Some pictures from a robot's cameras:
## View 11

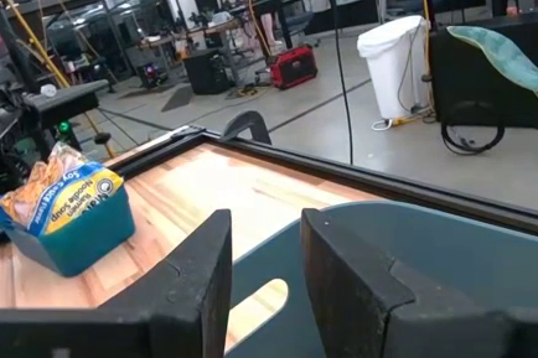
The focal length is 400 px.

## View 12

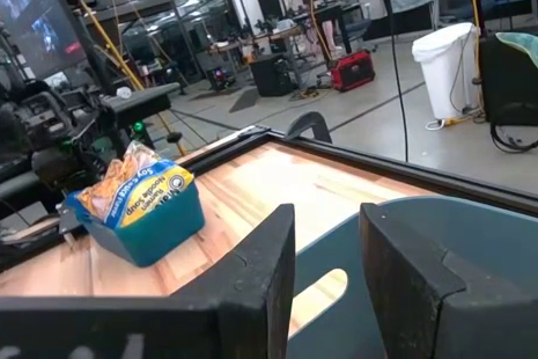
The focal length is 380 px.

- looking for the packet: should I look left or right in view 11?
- Left.
